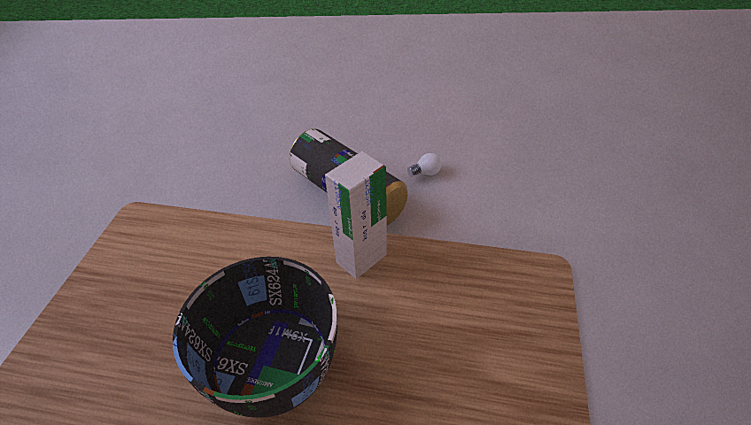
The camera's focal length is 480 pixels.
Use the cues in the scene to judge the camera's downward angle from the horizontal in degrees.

46

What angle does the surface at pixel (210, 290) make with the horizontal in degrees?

87

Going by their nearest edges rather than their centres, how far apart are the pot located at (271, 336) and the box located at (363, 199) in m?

0.048

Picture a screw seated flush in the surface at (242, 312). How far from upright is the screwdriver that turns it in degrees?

71

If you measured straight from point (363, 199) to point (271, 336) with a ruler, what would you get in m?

0.138

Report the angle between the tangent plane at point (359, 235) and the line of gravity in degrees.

0

